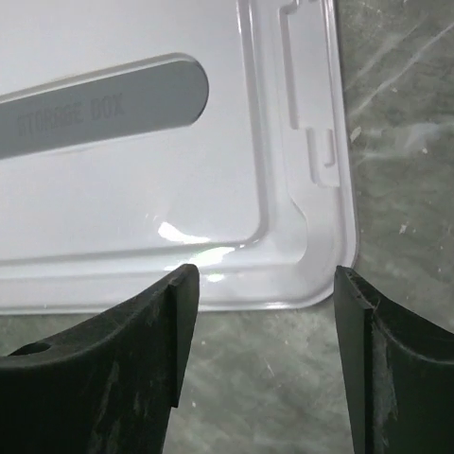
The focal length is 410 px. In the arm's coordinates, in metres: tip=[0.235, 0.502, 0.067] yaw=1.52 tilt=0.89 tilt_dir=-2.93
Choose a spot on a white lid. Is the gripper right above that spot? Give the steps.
White lid: at (110, 189)
Spot straight below the gripper: (298, 263)
Error right in the picture: about -0.102 m
Error up in the picture: about 0.036 m
Picture right, in the arm's axes = (cos(yaw), sin(yaw)) = (cos(1.52), sin(1.52)) = (0.051, 0.999)
Picture up, in the arm's axes = (-sin(yaw), cos(yaw)) = (-0.999, 0.051)
Move = error right * picture right + error up * picture up = -0.102 * (0.051, 0.999) + 0.036 * (-0.999, 0.051) = (-0.041, -0.100) m
New position = tip + move = (0.235, 0.502) + (-0.041, -0.100) = (0.194, 0.402) m
Length of the move = sqrt((-0.041)^2 + (-0.100)^2) = 0.108 m
Lined up (within 0.02 m)? 0.108 >= 0.02, so no
